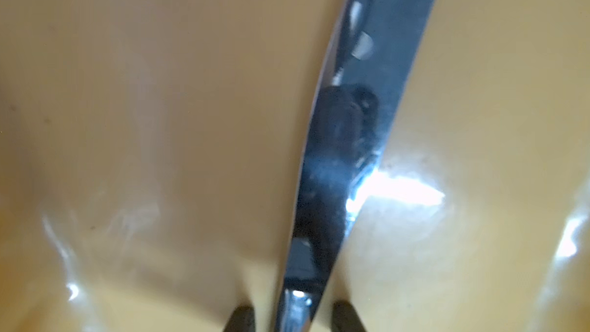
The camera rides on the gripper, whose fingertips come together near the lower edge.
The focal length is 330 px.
- Aligning with the tray located at (417, 197). Lateral correction? Vertical correction?
- 3 centimeters to the right and 4 centimeters up, then it's aligned.
- Work out how far the gripper fingertips are from the knife located at (385, 28).
- Something like 8 centimeters.
